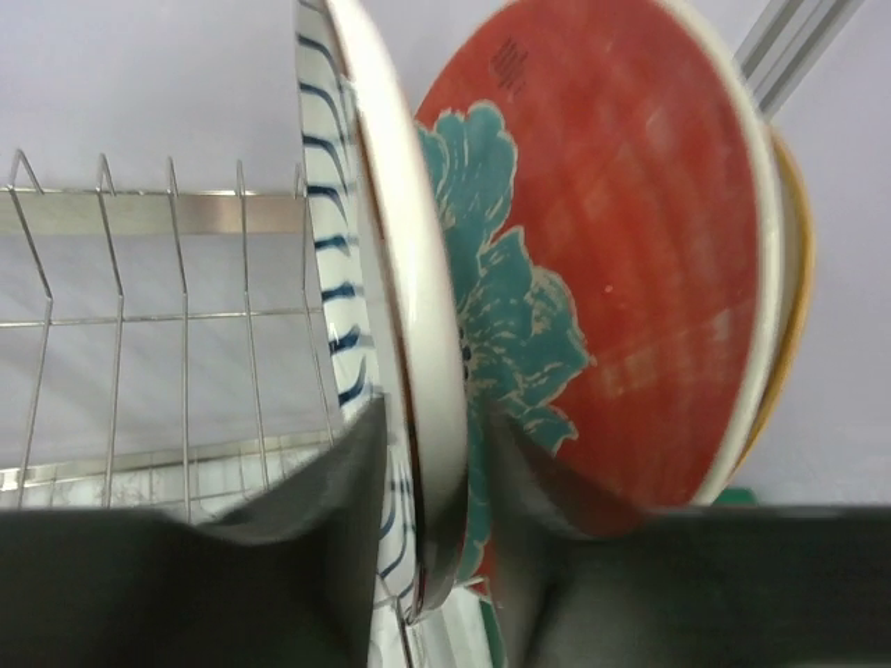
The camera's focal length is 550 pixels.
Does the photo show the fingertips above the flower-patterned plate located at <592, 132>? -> No.
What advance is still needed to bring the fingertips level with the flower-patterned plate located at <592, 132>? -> 8.6 cm from the fingertips.
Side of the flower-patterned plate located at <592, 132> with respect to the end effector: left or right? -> Should be right.
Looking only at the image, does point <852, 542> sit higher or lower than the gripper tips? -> Point <852, 542> is lower in the image.
